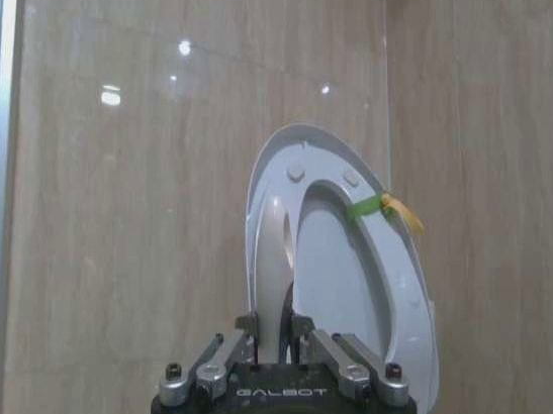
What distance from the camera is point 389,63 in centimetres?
119.1

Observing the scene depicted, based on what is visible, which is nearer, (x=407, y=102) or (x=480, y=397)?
(x=480, y=397)

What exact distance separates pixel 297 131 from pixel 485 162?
1.690 ft

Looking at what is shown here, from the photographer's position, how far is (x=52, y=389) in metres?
0.637

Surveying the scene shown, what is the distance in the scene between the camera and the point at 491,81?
34.60 inches

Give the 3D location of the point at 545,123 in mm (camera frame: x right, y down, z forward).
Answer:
(600, -139, 765)

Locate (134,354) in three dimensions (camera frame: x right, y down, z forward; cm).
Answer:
(-32.3, 25.3, 72.0)

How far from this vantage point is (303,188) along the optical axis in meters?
0.659

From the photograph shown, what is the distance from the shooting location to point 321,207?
700 millimetres

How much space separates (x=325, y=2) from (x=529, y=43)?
56.9 cm

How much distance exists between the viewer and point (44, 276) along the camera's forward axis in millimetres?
656

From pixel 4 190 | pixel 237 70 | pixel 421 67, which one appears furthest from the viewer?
pixel 421 67

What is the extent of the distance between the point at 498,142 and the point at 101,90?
3.203 ft

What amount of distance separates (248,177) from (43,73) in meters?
0.509

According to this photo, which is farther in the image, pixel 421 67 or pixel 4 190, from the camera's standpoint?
pixel 421 67

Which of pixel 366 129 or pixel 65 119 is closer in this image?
pixel 65 119

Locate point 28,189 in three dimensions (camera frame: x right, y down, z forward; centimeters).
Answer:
(-52.2, -2.8, 66.3)

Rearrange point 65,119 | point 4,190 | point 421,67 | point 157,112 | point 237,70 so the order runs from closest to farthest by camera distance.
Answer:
point 4,190, point 65,119, point 157,112, point 237,70, point 421,67

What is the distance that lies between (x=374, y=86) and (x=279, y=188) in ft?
2.274

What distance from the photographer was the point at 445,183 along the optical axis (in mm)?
968

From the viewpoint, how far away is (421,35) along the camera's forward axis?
1.088 m

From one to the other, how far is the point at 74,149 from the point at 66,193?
0.251ft

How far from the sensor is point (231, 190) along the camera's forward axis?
2.904 ft
